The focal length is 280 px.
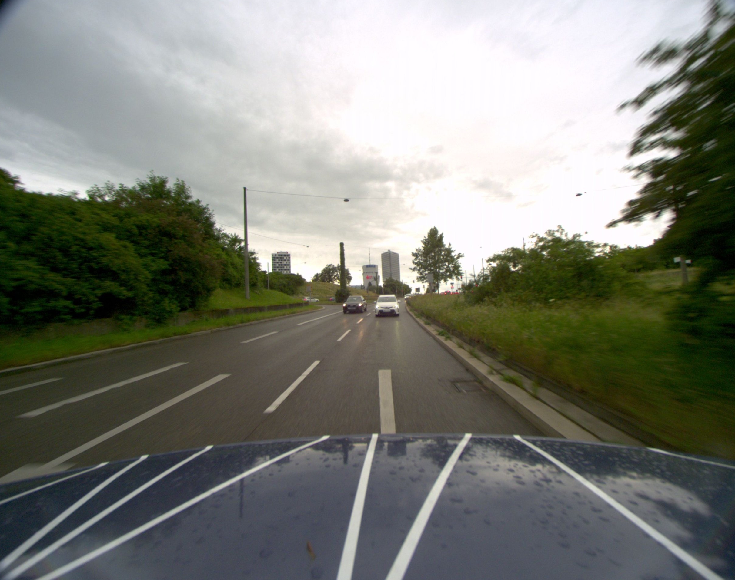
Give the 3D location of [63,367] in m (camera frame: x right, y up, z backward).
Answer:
(-7.79, -1.96, -7.09)

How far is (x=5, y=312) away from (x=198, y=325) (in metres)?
6.83

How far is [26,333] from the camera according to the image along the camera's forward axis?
8.22 metres

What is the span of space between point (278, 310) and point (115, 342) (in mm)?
17016

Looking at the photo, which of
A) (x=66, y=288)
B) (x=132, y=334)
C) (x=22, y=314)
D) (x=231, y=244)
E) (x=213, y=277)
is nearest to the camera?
(x=22, y=314)

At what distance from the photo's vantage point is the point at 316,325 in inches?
637

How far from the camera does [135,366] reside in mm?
7341

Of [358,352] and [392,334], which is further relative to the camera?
[392,334]

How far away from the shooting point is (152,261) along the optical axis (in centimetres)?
1252

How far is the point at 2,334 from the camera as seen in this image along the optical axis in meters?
7.71

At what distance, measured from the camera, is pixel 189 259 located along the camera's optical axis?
1325cm

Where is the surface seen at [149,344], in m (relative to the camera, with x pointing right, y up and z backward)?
(-7.84, -1.95, -9.88)

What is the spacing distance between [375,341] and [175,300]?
11300 mm

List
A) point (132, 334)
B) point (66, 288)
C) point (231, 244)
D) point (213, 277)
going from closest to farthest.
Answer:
point (66, 288), point (132, 334), point (213, 277), point (231, 244)

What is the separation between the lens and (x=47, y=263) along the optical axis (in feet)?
29.7

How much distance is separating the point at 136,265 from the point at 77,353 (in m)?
4.67

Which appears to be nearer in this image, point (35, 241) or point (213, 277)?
point (35, 241)

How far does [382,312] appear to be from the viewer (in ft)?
68.1

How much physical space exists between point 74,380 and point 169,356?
2456mm

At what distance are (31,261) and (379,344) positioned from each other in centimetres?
1147

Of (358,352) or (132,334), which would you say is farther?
(132,334)

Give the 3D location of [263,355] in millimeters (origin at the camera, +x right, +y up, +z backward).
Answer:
(-3159, -1939, -8158)

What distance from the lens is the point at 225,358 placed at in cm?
789
